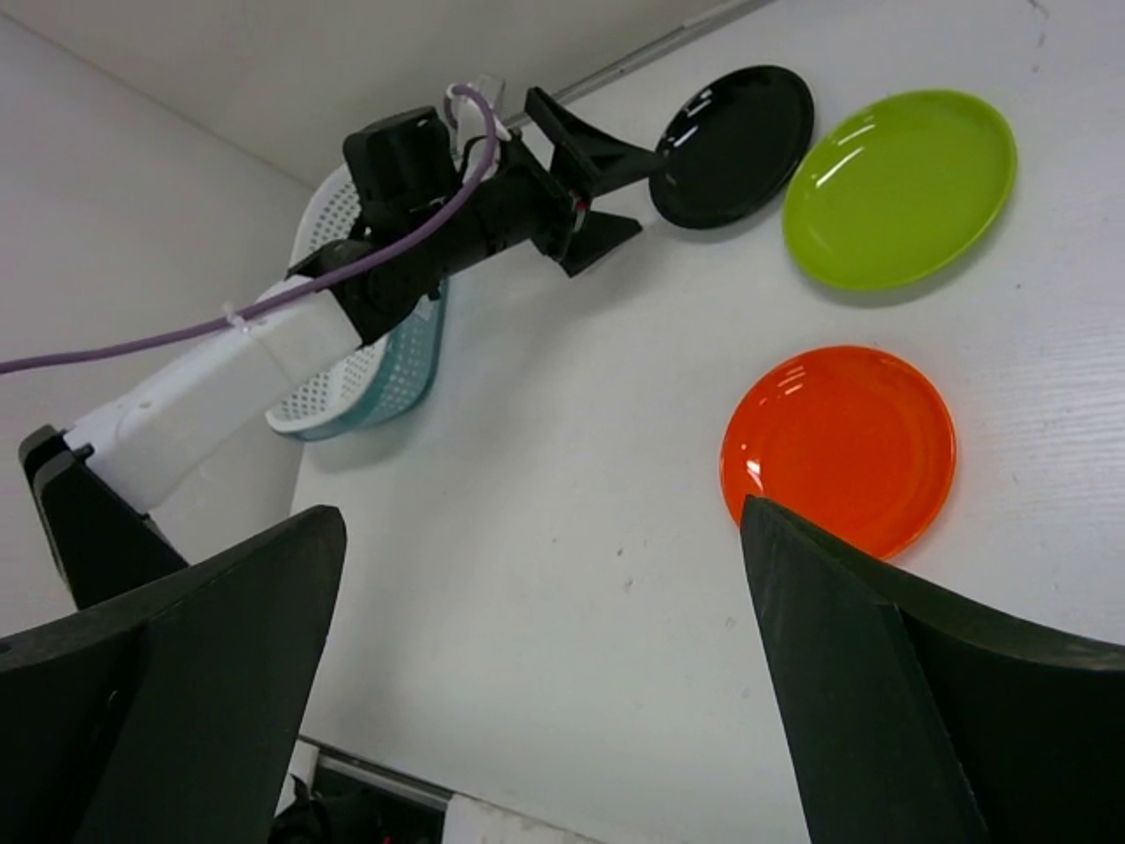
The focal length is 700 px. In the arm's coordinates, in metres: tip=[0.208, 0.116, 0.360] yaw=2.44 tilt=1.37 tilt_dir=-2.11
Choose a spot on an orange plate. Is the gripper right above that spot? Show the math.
Orange plate: at (841, 435)
Where the gripper would land: (944, 655)
Error right in the picture ≈ -0.029 m
Error up in the picture ≈ 0.138 m
Picture right, in the arm's axes = (cos(yaw), sin(yaw)) = (cos(2.44), sin(2.44)) = (-0.764, 0.645)
Picture up, in the arm's axes = (-sin(yaw), cos(yaw)) = (-0.645, -0.764)
Move = error right · picture right + error up · picture up = -0.029 · (-0.764, 0.645) + 0.138 · (-0.645, -0.764) = (-0.067, -0.124) m
Target = tip + move = (0.208, 0.116) + (-0.067, -0.124) = (0.141, -0.008) m
Length of the move = √((-0.067)² + (-0.124)²) = 0.141 m
Lined up (within 0.02 m)? 0.141 ≥ 0.02, so no
